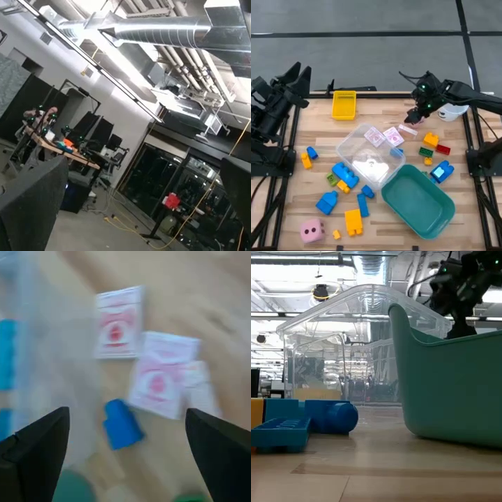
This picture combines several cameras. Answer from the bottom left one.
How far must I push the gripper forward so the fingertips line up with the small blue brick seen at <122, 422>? 14.4 centimeters
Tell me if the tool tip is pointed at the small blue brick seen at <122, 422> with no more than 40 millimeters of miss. No
